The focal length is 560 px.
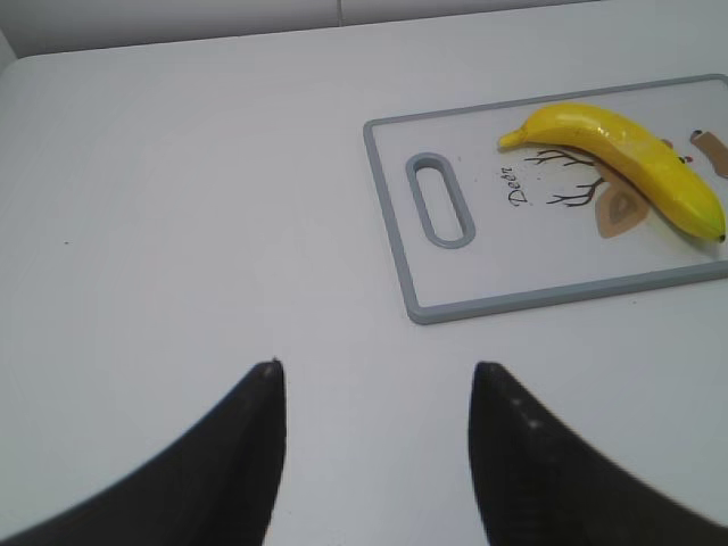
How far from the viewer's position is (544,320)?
1.295ft

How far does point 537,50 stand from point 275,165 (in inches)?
12.44

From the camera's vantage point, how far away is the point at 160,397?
37.0cm

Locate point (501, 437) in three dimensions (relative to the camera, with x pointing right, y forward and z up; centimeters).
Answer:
(2.3, 9.7, -3.1)

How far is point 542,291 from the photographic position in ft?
1.325

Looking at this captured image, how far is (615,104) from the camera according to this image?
1.754 ft

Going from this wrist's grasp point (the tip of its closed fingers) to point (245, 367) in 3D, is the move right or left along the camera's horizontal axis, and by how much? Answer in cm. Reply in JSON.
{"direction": "left", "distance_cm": 8.5}

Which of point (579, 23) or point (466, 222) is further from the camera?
point (579, 23)

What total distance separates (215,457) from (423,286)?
0.338 metres

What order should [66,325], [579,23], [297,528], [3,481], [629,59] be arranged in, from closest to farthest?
[297,528]
[3,481]
[66,325]
[629,59]
[579,23]

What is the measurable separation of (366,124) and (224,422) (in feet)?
1.535

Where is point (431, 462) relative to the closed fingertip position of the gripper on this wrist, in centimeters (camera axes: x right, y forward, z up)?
(3.7, 21.6, -9.0)

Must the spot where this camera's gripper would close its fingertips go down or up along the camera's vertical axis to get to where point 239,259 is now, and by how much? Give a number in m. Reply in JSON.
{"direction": "up", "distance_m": 0.030}

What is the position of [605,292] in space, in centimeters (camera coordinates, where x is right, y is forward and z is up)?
(17.2, 40.5, -2.6)

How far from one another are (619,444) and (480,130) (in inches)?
11.67

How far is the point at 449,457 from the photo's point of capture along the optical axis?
13.27 inches

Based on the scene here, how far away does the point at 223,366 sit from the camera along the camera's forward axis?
382 millimetres

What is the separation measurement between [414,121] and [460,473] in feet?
1.073

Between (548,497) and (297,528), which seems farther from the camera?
(297,528)

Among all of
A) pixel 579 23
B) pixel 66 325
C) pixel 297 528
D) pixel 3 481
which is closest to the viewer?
pixel 297 528

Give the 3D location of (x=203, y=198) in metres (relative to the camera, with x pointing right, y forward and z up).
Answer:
(-0.143, 0.487, 0.051)

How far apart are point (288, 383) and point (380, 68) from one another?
37.1cm

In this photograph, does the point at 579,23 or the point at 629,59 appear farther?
the point at 579,23

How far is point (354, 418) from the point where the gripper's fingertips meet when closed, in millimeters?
246

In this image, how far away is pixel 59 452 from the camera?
1.150 feet

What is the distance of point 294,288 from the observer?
421 mm

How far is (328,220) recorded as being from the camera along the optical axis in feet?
1.523
